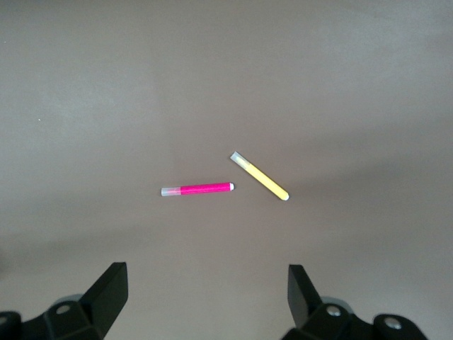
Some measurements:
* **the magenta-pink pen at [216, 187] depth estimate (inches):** 20.0
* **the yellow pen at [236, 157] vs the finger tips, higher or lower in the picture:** higher
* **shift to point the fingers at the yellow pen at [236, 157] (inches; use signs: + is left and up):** [-1.2, 1.8]
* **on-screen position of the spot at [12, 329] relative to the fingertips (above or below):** below
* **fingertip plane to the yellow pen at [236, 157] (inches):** 13.4
